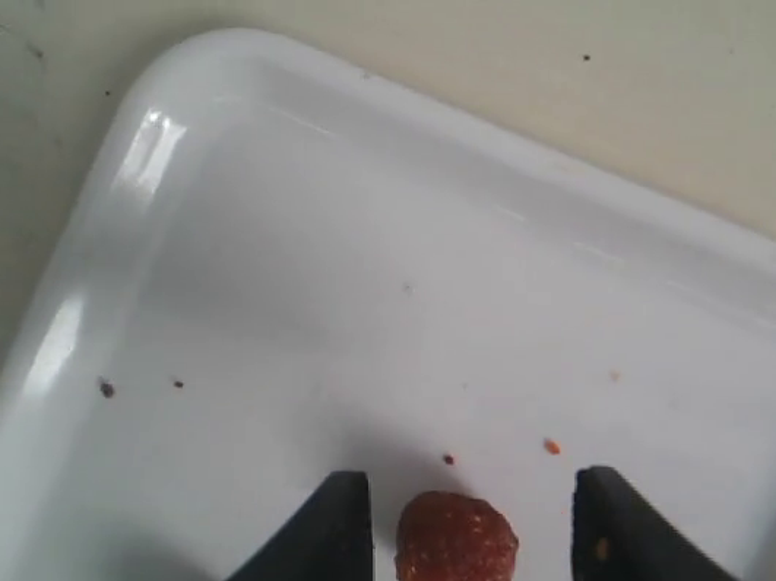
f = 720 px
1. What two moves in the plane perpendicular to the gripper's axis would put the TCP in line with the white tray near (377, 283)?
21 mm to the left, 22 mm up
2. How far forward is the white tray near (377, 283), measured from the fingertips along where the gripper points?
63 mm
